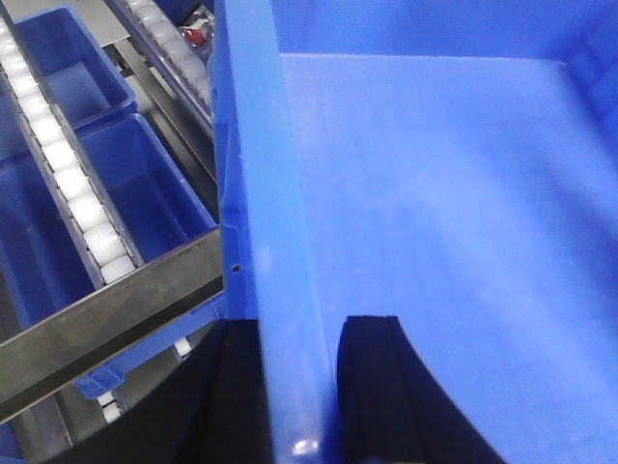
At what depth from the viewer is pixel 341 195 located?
0.306 m

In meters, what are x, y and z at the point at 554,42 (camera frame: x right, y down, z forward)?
(0.205, -0.134, 0.384)

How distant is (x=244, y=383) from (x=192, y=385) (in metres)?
0.010

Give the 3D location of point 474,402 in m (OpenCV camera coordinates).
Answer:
(0.095, 0.103, 0.258)

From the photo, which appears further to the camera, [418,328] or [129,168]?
[129,168]

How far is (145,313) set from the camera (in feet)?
1.303

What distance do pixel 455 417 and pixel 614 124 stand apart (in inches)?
14.69

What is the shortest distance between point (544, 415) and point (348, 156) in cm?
19.0

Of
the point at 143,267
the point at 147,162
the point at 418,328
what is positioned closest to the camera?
the point at 418,328

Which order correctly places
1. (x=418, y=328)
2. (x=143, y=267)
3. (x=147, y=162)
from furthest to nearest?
(x=147, y=162) > (x=143, y=267) > (x=418, y=328)

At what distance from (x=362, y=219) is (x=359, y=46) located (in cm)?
13.9

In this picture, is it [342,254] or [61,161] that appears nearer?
[342,254]

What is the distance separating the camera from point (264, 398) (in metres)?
0.090

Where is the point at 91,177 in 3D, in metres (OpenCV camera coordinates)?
(-0.194, -0.031, 0.455)

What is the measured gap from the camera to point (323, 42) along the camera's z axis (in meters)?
0.345

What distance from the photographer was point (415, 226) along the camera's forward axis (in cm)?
30.8

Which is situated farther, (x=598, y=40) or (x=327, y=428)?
(x=598, y=40)

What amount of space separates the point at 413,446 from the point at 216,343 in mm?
46

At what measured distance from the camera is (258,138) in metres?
0.120

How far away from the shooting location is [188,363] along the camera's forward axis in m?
0.093

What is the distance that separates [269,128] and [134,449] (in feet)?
0.262

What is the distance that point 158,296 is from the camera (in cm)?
39.4

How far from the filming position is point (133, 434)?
0.236 feet
